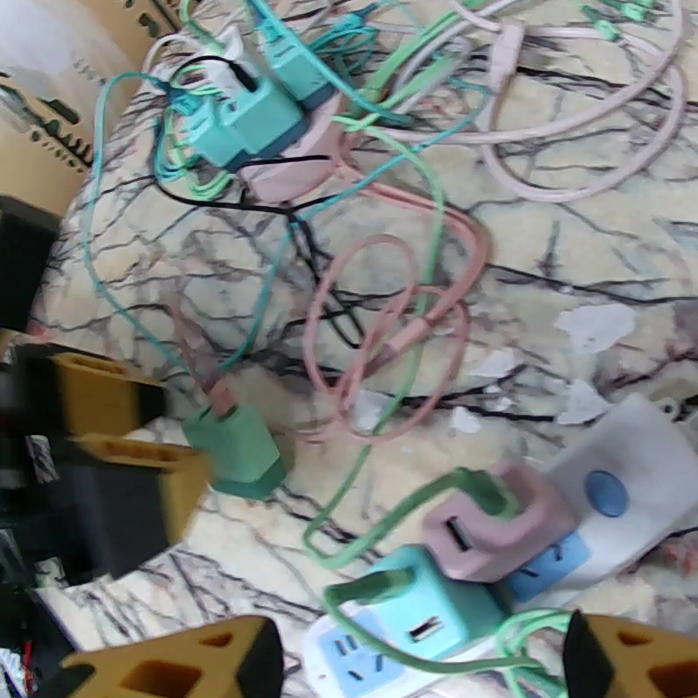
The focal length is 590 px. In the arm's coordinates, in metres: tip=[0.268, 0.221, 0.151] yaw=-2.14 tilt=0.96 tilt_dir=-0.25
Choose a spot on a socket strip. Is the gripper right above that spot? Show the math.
Socket strip: at (643, 469)
Spot straight below the gripper: (579, 569)
Offset right in the image ≈ 0.025 m
Offset up in the image ≈ 0.035 m
Image right, in the arm's axes = (cos(yaw), sin(yaw)) = (cos(-2.14), sin(-2.14)) = (-0.539, -0.842)
Image up, in the arm's axes = (-sin(yaw), cos(yaw)) = (0.842, -0.539)
Move = offset right * image right + offset up * image up = 0.025 * (-0.539, -0.842) + 0.035 * (0.842, -0.539) = (0.016, -0.040) m
Target = tip + move = (0.268, 0.221) + (0.016, -0.040) = (0.284, 0.181) m
Length of the move = sqrt(0.016^2 + (-0.040)^2) = 0.043 m
Lined up (within 0.02 m)? 0.043 >= 0.02, so no
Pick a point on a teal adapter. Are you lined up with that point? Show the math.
Teal adapter: at (422, 601)
Spot straight below the gripper: (579, 569)
Offset right in the image ≈ -0.044 m
Offset up in the image ≈ -0.008 m
Image right, in the arm's axes = (cos(yaw), sin(yaw)) = (cos(-2.14), sin(-2.14)) = (-0.539, -0.842)
Image up, in the arm's axes = (-sin(yaw), cos(yaw)) = (0.842, -0.539)
Move = offset right * image right + offset up * image up = -0.044 * (-0.539, -0.842) + (-0.008) * (0.842, -0.539) = (0.017, 0.041) m
Target = tip + move = (0.268, 0.221) + (0.017, 0.041) = (0.285, 0.262) m
Length of the move = sqrt(0.017^2 + 0.041^2) = 0.044 m
Lined up (within 0.02 m)? 0.044 >= 0.02, so no
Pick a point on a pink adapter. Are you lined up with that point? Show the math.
Pink adapter: at (500, 527)
Spot straight below the gripper: (579, 569)
Offset right in the image ≈ -0.015 m
Offset up in the image ≈ 0.016 m
Image right, in the arm's axes = (cos(yaw), sin(yaw)) = (cos(-2.14), sin(-2.14)) = (-0.539, -0.842)
Image up, in the arm's axes = (-sin(yaw), cos(yaw)) = (0.842, -0.539)
Move = offset right * image right + offset up * image up = -0.015 * (-0.539, -0.842) + 0.016 * (0.842, -0.539) = (0.022, 0.004) m
Target = tip + move = (0.268, 0.221) + (0.022, 0.004) = (0.290, 0.225) m
Length of the move = sqrt(0.022^2 + 0.004^2) = 0.022 m
Lined up (within 0.02 m)? 0.022 >= 0.02, so no
